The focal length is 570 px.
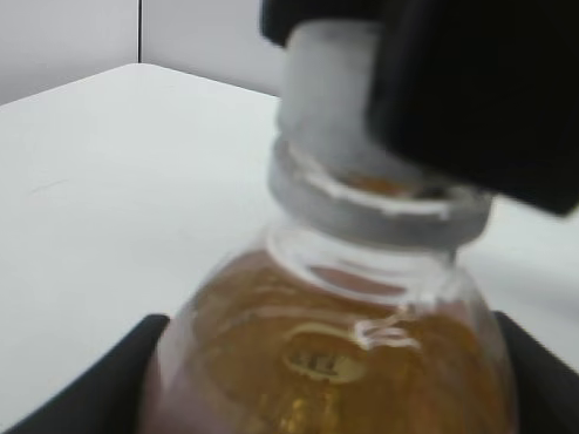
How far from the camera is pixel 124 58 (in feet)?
2.362

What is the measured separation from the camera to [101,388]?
9.2 cm

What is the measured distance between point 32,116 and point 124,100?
3.84 inches

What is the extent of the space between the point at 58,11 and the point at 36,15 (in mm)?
25

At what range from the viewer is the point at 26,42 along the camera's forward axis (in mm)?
618

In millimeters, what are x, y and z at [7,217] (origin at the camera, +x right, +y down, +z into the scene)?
(-189, 0, 399)

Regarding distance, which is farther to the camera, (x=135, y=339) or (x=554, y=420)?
(x=135, y=339)

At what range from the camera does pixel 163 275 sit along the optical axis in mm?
366

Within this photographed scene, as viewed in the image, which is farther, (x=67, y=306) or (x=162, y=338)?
(x=67, y=306)

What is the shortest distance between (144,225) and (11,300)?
104 mm

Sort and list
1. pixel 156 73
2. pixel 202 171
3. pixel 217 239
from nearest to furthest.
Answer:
1. pixel 217 239
2. pixel 202 171
3. pixel 156 73

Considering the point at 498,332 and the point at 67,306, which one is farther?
the point at 67,306

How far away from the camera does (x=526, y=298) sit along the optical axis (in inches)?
15.56

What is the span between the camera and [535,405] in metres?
0.089

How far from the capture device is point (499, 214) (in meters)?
0.496

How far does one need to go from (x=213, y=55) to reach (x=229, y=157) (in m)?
0.222

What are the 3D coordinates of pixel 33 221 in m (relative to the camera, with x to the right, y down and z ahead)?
(-0.172, 0.002, 0.399)

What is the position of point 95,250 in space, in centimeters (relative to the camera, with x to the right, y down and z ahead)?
(-12.5, 2.1, 38.0)

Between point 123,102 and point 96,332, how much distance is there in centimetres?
34.3

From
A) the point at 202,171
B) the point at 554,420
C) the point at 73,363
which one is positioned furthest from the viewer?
the point at 202,171

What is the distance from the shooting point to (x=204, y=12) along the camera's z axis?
0.670 meters

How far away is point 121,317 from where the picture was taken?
0.330 metres

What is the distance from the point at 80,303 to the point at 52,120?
268mm
